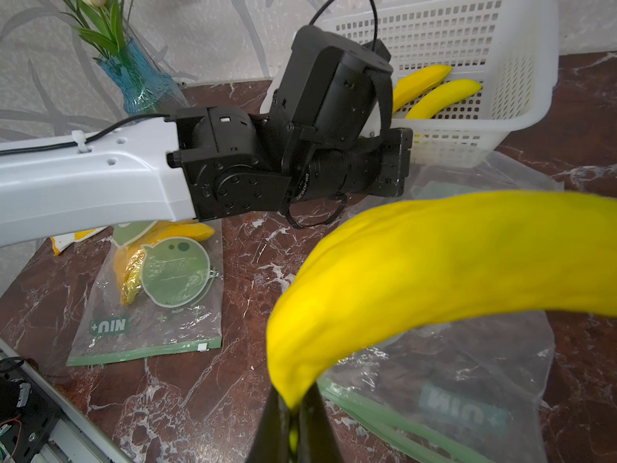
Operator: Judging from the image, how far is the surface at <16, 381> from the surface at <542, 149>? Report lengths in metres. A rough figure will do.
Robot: Roughly 0.85m.
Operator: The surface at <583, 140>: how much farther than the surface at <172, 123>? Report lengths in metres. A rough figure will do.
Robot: By about 0.17m.
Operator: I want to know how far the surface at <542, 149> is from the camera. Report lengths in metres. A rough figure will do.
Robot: That's 0.37m.
